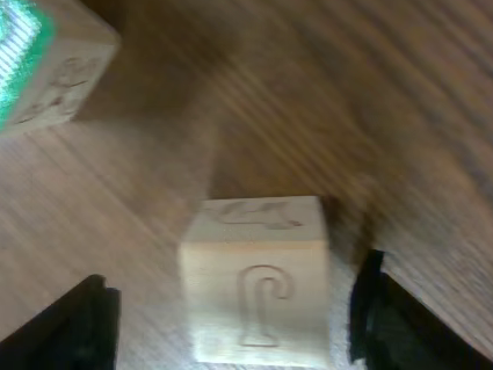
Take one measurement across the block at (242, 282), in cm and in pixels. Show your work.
Actual span ≈ 3.0 cm
Edges: (184, 284), (328, 281)
Span in pixels = √((328 − 184)² + (284 − 281)²) = 144 px
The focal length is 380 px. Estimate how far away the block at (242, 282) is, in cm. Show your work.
Depth = focal length × actual span ÷ span in pixels = 380 × 3.0 ÷ 144 = 7.9 cm
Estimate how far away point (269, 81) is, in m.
0.096
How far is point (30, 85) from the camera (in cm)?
7.8
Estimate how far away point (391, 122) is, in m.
0.093
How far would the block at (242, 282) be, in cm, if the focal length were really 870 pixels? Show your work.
Depth = focal length × actual span ÷ span in pixels = 870 × 3.0 ÷ 144 = 18.1 cm
